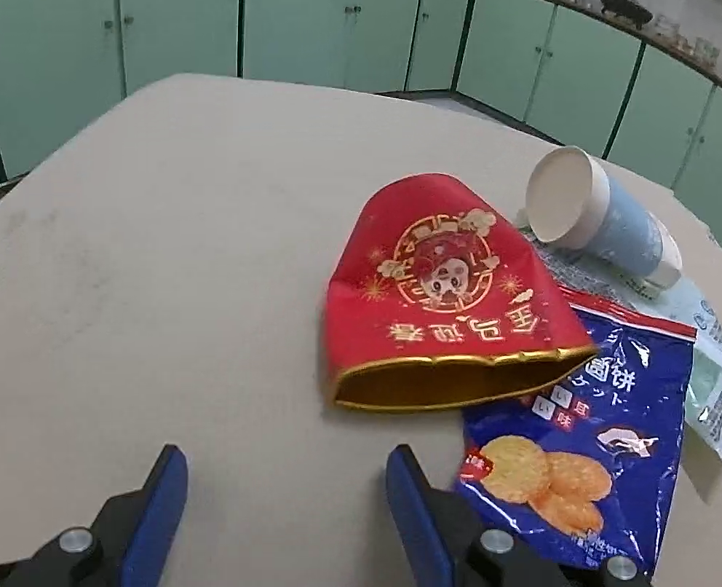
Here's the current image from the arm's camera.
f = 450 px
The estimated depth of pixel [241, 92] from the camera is 37 cm.
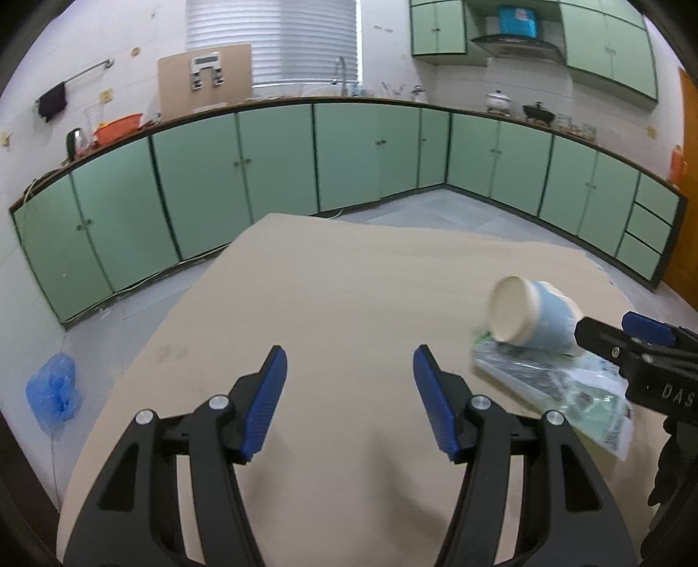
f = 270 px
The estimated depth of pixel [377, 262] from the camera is 31 cm.
